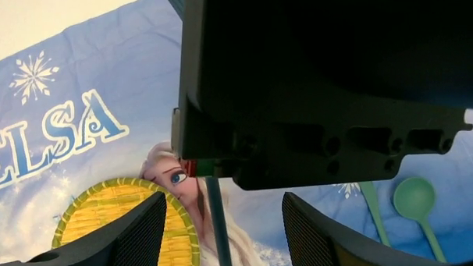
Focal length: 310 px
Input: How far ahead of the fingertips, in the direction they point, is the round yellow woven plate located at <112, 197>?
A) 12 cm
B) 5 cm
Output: A
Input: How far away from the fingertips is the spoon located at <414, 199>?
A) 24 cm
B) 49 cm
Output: A
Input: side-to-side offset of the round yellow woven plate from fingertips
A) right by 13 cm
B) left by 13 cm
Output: B
